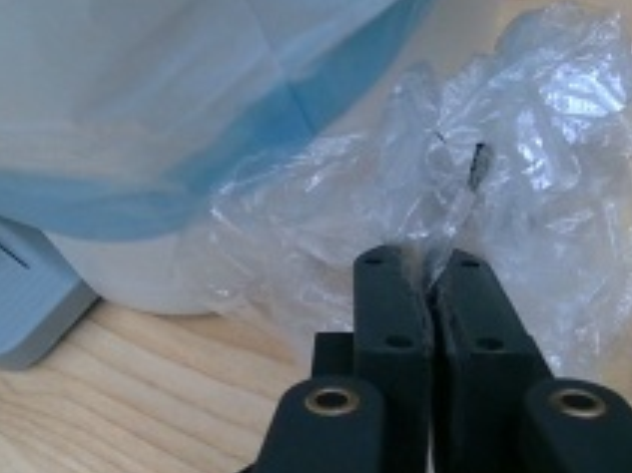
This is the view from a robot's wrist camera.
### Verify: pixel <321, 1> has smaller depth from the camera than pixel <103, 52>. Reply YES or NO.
NO

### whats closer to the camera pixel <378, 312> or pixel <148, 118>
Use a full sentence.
Of pixel <378, 312> and pixel <148, 118>, the shallower in depth is pixel <378, 312>.

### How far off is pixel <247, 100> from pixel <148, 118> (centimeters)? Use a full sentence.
The distance of pixel <148, 118> from pixel <247, 100> is about 1.9 centimeters.

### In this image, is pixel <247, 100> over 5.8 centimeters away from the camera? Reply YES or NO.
YES

